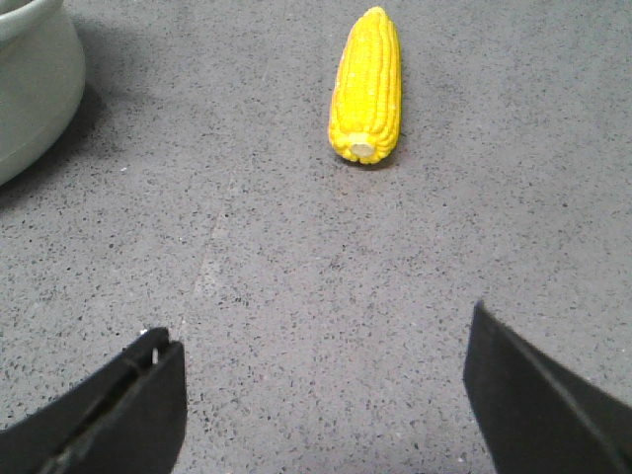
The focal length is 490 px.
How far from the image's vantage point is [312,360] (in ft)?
0.90

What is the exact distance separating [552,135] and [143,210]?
12.38 inches

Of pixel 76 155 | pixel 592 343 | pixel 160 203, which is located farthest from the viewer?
pixel 76 155

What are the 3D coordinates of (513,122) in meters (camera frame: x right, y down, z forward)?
(0.162, -0.083, 0.394)

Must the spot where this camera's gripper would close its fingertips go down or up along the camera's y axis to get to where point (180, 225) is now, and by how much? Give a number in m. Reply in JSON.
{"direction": "up", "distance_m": 0.032}

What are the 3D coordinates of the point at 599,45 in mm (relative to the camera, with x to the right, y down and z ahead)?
(269, -168, 459)

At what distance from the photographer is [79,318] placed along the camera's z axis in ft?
0.95

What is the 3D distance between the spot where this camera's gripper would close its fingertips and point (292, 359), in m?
0.16

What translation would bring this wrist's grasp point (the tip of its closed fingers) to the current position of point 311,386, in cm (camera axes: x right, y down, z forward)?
(-0.4, 5.6, 14.9)

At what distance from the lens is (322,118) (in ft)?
1.30

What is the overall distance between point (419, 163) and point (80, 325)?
0.831 ft

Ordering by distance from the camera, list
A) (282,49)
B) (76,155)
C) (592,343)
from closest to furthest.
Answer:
(592,343) → (76,155) → (282,49)

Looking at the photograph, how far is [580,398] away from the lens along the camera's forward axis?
78mm

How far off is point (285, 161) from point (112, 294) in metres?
0.15

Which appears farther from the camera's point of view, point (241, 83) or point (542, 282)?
point (241, 83)

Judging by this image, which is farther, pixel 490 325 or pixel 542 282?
pixel 542 282

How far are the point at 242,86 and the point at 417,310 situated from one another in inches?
9.72

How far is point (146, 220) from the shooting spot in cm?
33.2

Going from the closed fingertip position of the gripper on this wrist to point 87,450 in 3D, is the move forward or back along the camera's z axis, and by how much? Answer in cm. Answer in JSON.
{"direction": "back", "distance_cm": 4.3}

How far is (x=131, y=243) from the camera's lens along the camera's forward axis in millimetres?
321

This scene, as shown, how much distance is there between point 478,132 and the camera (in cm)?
38.7

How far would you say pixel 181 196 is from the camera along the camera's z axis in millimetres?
346

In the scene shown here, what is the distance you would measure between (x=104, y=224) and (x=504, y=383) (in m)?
0.30

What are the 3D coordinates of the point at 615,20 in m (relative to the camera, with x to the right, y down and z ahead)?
(0.301, -0.204, 0.486)

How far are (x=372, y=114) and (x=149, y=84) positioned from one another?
0.20 meters

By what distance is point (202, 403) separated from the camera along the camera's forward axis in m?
0.26

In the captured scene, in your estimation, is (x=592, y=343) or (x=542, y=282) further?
(x=542, y=282)
